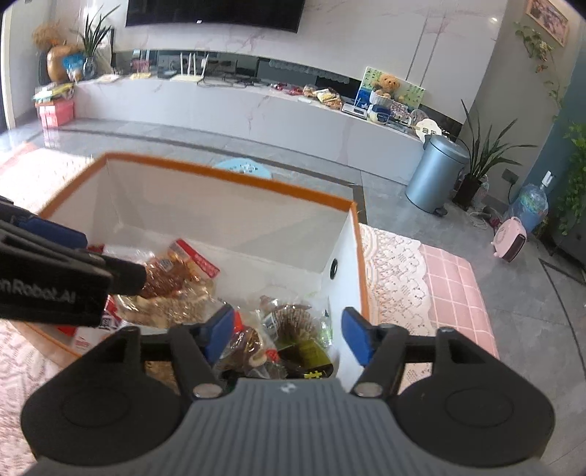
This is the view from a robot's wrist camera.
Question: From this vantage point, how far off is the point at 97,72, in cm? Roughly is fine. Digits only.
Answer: 138

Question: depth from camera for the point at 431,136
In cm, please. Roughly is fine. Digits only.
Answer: 125

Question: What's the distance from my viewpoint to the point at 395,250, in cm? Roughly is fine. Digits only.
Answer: 42

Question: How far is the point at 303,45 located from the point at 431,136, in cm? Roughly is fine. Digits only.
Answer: 91

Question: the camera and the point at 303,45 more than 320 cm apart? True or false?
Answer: false

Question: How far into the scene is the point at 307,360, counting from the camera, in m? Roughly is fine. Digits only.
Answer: 0.20

